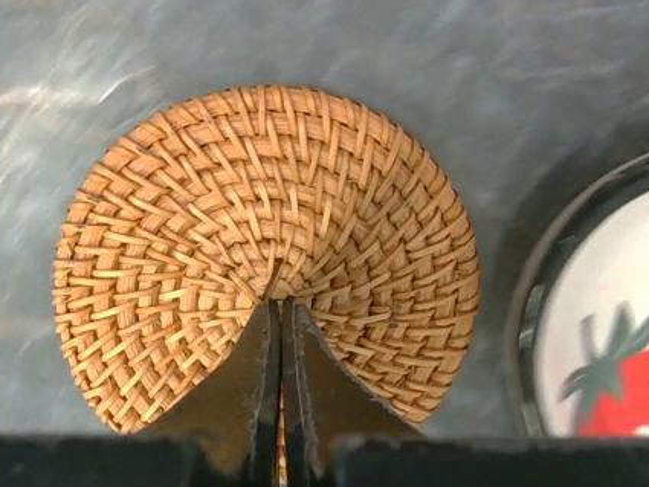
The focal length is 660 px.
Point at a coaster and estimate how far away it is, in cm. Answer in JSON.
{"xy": [267, 191], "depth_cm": 14.9}
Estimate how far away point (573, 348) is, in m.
0.162
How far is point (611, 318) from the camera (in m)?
0.161
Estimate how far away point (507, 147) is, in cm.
15.6
